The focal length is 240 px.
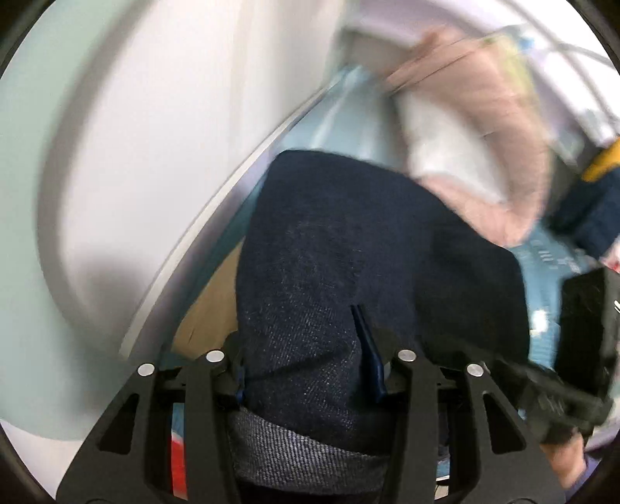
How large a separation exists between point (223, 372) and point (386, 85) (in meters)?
0.725

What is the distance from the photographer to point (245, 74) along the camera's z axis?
205mm

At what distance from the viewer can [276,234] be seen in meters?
0.147

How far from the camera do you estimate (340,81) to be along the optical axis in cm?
67.0

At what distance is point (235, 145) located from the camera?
0.276m

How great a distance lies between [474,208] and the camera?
18.20 inches

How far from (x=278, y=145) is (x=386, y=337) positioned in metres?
0.414

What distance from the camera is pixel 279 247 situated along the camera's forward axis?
5.51 inches

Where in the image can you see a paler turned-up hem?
[302, 454]

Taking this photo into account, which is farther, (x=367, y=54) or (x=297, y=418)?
(x=367, y=54)

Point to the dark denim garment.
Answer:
[349, 271]

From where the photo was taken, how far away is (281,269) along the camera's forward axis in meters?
0.128

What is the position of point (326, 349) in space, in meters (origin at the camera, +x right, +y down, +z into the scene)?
(0.008, 0.043, 0.096)

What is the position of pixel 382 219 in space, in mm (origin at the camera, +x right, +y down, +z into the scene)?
(63, -26, 197)

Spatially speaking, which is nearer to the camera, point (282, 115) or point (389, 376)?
point (389, 376)

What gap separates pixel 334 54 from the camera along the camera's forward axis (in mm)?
627

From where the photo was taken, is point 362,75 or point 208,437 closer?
point 208,437

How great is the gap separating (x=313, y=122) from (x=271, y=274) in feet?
1.450

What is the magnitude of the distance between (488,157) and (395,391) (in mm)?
573
